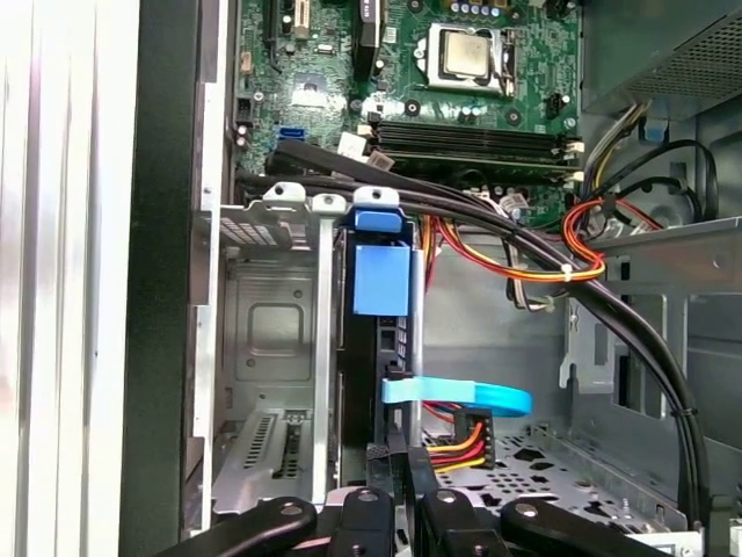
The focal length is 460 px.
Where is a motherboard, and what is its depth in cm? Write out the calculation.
Position in the image: (455, 89)
Opposite edges: (234, 112), (579, 112)
Span in pixels = 579 - 234 = 345 px
True span ≈ 24.6 cm
Distance = focal length * true span / span in pixels = 460 * 24.6 / 345 = 32.8 cm
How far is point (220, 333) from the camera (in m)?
0.297
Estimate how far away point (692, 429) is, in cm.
20.9
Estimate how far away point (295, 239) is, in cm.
26.5
